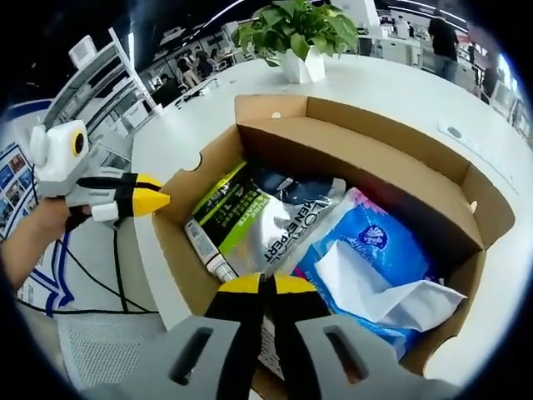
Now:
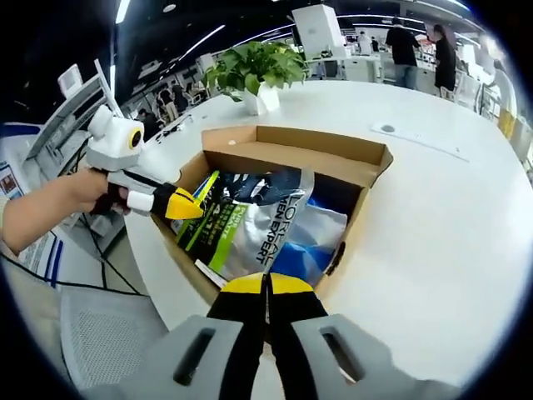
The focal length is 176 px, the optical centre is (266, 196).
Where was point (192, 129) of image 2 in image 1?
[218, 95]
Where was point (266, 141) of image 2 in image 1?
[318, 118]
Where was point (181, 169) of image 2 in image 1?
[202, 152]
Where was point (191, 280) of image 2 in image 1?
hidden
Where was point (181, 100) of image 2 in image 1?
[206, 66]
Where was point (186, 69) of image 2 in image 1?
[211, 36]
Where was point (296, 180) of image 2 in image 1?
moved
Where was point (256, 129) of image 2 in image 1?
[306, 100]
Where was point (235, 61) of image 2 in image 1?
[277, 17]
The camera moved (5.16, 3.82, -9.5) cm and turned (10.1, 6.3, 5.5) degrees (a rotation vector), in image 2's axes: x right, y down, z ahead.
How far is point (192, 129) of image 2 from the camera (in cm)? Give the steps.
In image 1: (218, 95)
Lens distortion: too large to triangulate
Depth by eye ≈ 83.0 cm
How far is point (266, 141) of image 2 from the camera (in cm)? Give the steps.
In image 1: (318, 118)
Lens distortion: too large to triangulate
Depth by eye ≈ 40.3 cm
